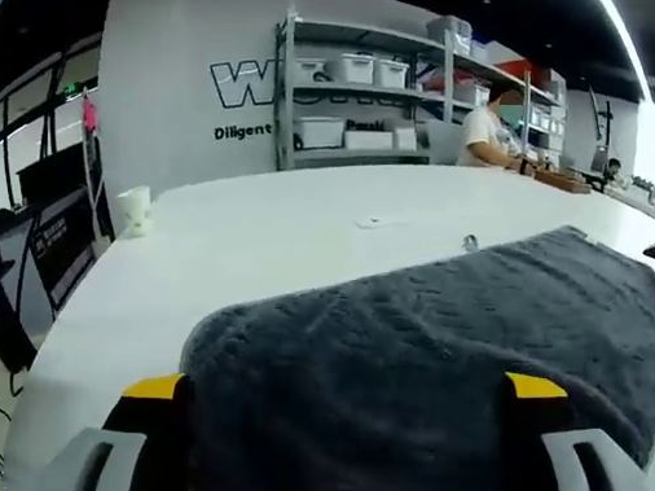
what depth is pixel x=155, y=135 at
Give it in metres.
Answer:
About 1.358 metres.
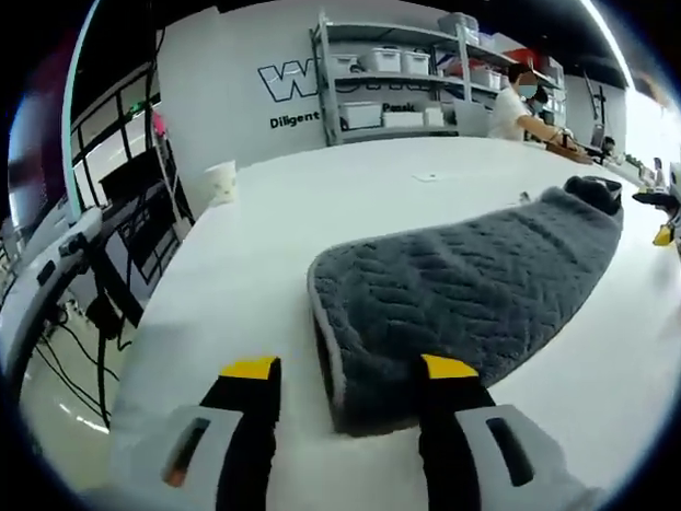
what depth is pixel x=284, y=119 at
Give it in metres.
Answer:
About 2.156 metres.
